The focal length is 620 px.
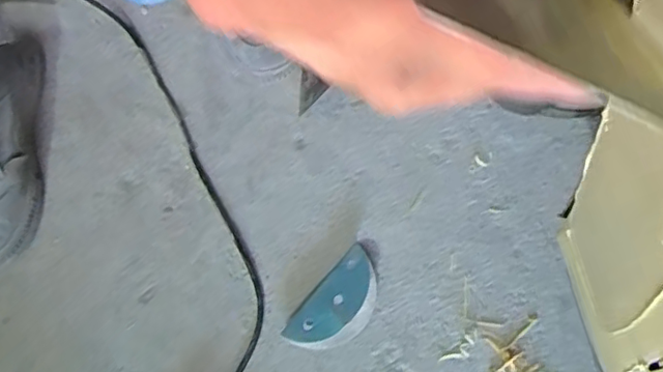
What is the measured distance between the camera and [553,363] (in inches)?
23.91

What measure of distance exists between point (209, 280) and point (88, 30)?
0.329 meters

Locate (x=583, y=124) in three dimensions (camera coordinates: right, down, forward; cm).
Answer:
(25.6, -6.2, 63.8)

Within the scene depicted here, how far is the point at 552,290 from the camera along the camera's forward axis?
0.621m

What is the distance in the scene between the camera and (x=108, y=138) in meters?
0.682

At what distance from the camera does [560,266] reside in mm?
626

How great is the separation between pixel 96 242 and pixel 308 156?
9.48 inches

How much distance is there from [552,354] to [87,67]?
1.919 ft

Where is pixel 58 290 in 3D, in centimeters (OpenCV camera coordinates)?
(-27.6, 10.6, 62.8)

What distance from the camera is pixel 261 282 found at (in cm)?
63.8

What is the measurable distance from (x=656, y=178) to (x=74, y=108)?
62.9cm

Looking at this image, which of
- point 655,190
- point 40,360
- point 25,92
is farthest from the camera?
point 25,92

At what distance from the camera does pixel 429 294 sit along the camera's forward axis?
626mm

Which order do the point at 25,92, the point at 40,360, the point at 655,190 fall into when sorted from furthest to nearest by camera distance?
1. the point at 25,92
2. the point at 40,360
3. the point at 655,190

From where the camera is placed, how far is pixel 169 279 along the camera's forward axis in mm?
645

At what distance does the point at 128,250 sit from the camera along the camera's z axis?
655mm

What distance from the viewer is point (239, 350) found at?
0.620 meters

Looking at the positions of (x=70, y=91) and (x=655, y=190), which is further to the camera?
(x=70, y=91)

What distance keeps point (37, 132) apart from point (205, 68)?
194 millimetres

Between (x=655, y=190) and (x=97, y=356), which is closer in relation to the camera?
(x=655, y=190)

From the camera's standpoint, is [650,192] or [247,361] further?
[247,361]

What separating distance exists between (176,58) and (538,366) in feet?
1.657

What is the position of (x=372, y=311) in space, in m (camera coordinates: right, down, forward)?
(0.041, 0.126, 0.627)
